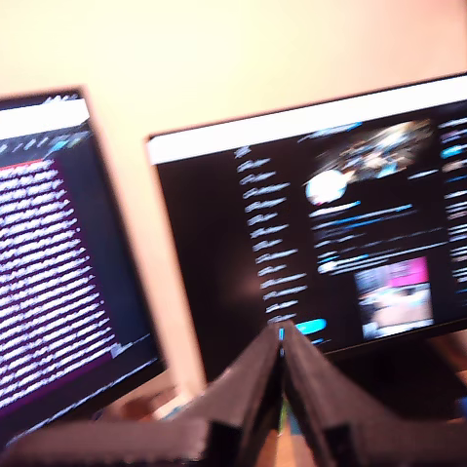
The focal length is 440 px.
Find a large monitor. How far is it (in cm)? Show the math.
Location: (52, 335)
Opposite edges: (55, 93), (55, 418)
Size in the image = 418 - 93 = 325 px
Real size: about 37.3 cm
Distance from the camera = focal length * real size / size in the image = 440 * 37.3 / 325 = 50.5 cm
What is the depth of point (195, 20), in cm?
56.6
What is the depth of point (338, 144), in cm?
52.3
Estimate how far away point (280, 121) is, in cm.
50.4
